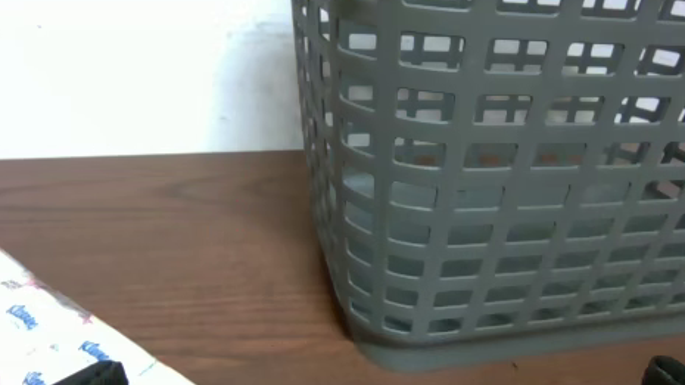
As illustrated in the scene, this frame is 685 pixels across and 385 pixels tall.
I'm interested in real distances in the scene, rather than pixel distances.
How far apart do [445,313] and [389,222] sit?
7.4 cm

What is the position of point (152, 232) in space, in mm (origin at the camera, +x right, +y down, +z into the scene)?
(-176, 37, 447)

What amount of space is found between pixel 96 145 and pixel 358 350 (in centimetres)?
43.3

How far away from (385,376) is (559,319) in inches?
4.61

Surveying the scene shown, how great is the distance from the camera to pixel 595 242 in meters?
0.257

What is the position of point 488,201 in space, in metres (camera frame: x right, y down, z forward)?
(0.071, 0.004, 0.231)

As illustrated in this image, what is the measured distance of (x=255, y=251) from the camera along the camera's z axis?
0.428 meters

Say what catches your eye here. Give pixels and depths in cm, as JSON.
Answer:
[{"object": "white Kleenex tissue pack", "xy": [15, 329], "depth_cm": 23.7}]

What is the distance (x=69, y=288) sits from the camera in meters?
0.372

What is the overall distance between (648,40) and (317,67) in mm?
152

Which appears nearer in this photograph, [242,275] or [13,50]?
[242,275]

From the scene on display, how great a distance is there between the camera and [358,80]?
0.223 meters

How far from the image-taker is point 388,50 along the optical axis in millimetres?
187

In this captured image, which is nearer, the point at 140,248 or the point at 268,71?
the point at 140,248

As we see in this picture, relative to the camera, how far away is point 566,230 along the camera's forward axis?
0.244 metres

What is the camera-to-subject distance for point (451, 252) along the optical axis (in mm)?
239

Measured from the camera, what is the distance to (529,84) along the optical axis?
0.192 m

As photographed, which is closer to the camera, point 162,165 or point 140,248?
point 140,248
